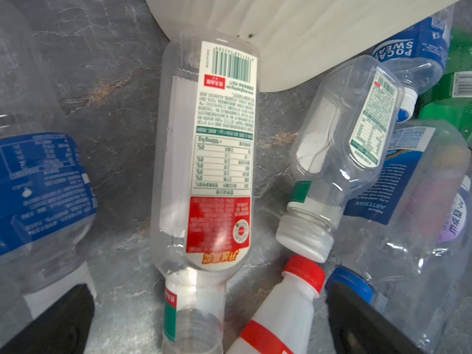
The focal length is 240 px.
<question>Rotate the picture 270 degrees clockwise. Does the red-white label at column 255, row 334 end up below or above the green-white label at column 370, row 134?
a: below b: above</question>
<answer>a</answer>
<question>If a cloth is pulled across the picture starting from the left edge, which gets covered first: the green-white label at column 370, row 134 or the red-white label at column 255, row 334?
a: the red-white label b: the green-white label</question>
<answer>a</answer>
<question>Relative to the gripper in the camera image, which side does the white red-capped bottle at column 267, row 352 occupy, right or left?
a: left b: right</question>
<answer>b</answer>
